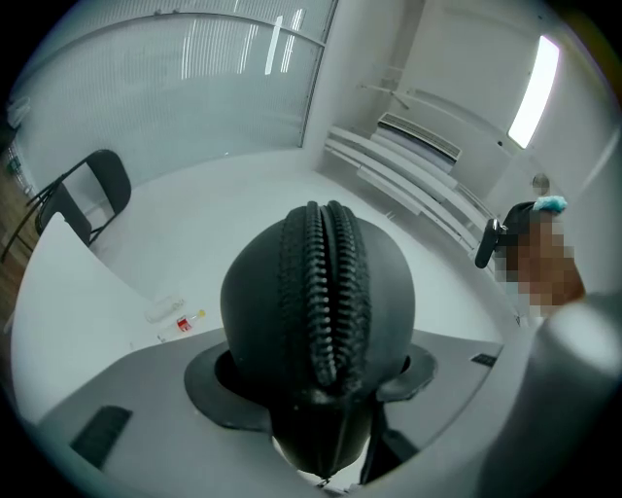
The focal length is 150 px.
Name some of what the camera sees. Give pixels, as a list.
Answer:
- zipper (326,291)
- glasses case (261,301)

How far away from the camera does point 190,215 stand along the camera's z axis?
2.869ft

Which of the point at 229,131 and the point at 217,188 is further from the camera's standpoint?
the point at 217,188

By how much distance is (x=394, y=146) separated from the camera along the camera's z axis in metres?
1.22

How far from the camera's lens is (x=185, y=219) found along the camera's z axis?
33.23 inches

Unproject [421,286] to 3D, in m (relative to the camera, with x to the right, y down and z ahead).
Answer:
(0.820, 0.290, 0.944)

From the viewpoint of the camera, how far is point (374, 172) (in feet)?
4.68

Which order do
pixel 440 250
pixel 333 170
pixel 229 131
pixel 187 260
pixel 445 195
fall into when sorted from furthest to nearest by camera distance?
pixel 333 170 → pixel 440 250 → pixel 445 195 → pixel 229 131 → pixel 187 260

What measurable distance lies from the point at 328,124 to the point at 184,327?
219.3cm

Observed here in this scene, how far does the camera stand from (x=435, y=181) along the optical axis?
41.17 inches

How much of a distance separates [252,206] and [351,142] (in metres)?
1.35

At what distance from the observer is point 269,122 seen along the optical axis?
3.429 ft

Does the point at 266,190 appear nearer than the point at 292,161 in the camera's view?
Yes

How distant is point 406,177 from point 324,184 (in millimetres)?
902

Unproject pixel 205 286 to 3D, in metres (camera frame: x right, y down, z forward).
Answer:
(-0.534, 0.192, 0.626)

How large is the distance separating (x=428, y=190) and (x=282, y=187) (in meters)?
1.44

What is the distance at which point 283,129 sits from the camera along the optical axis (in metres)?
1.19

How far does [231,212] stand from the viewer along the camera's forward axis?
99.2cm
